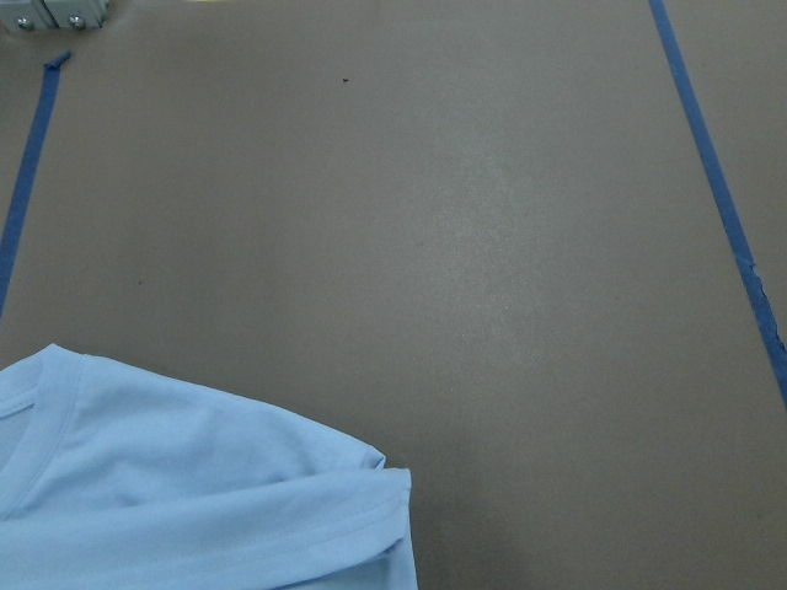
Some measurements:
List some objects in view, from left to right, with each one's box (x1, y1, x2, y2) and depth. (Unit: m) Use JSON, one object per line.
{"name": "light blue t-shirt", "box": [0, 345, 417, 590], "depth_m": 0.260}
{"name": "blue tape strip", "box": [0, 52, 71, 316], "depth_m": 0.327}
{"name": "blue tape strip", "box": [649, 0, 787, 404], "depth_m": 0.297}

